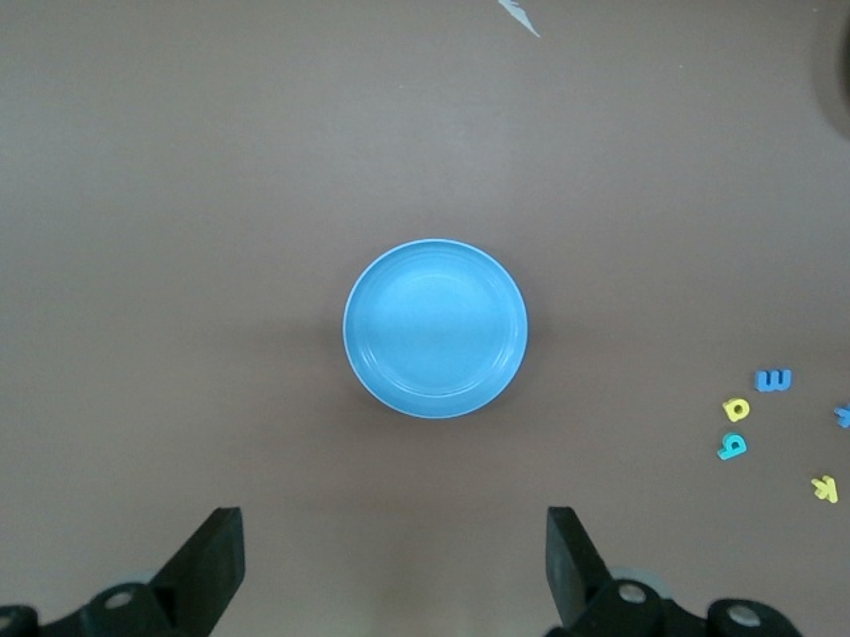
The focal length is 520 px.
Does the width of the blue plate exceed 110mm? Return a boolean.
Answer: true
